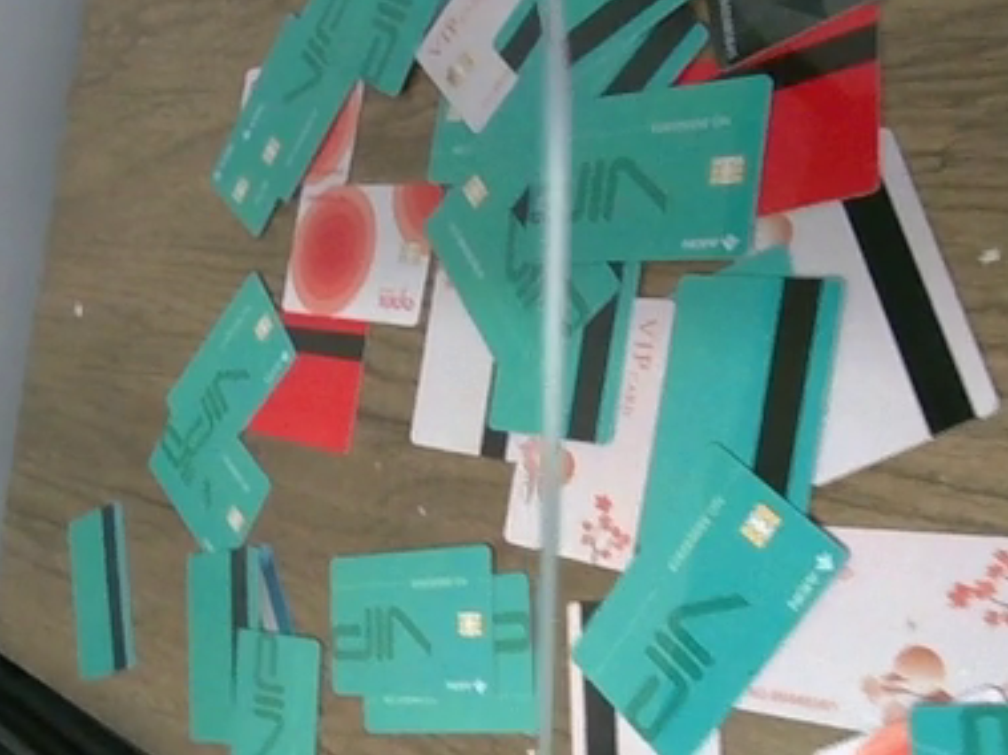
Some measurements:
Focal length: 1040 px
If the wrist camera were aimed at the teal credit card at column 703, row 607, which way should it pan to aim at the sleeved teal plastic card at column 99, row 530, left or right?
Left
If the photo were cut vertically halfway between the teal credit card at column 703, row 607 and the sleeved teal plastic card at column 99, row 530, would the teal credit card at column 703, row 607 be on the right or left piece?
Right
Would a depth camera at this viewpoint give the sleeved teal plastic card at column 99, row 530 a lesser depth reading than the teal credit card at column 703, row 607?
No
